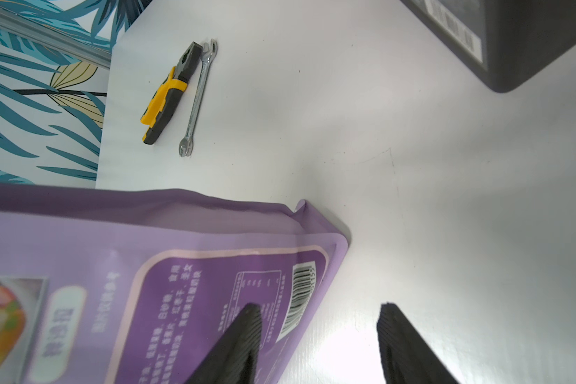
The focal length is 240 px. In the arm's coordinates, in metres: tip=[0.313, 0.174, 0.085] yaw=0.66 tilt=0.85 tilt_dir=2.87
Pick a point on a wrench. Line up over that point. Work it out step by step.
Wrench: pixel (199, 97)
Where the gripper would land: (384, 282)
Gap right in the picture ~ -0.242 m
Gap up in the picture ~ 0.193 m
Picture right, in the arm's axes = (cos(yaw), sin(yaw)) = (cos(0.66), sin(0.66)) = (0.790, 0.613)
Picture up, in the arm's axes = (-sin(yaw), cos(yaw)) = (-0.613, 0.790)
Move = gap right * picture right + gap up * picture up = -0.242 * (0.790, 0.613) + 0.193 * (-0.613, 0.790) = (-0.309, 0.004) m
New position = tip + move = (0.313, 0.174) + (-0.309, 0.004) = (0.004, 0.178) m
Distance to move = sqrt((-0.309)**2 + 0.004**2) = 0.309 m
Lined up to begin with (within 0.02 m)? 0.309 >= 0.02, so no
